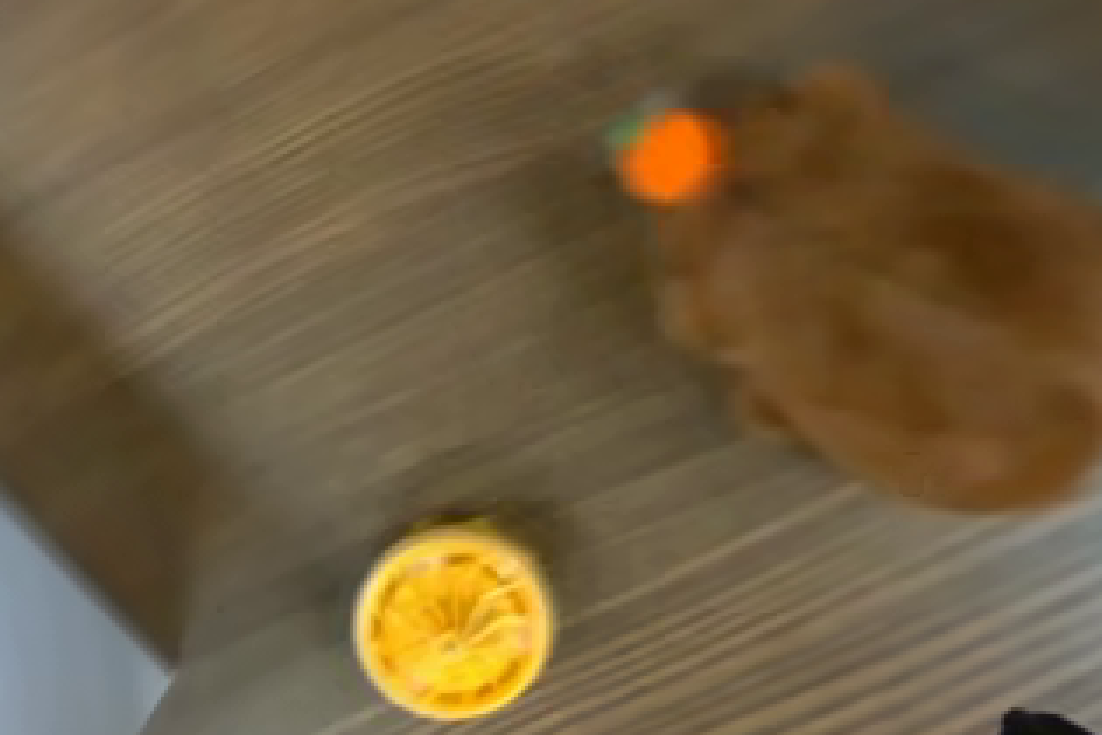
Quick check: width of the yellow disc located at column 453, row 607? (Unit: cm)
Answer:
5.2 centimeters
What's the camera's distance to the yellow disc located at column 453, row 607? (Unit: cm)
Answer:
30.0 centimeters
